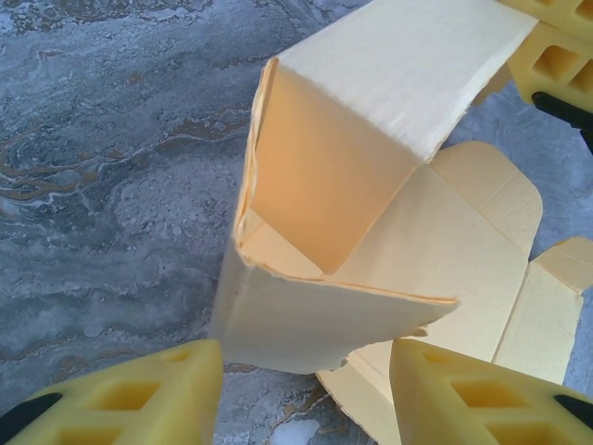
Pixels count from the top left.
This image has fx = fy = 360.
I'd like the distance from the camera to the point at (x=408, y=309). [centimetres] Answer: approximately 7.5 cm
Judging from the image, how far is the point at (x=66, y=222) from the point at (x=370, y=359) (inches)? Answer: approximately 5.8 in
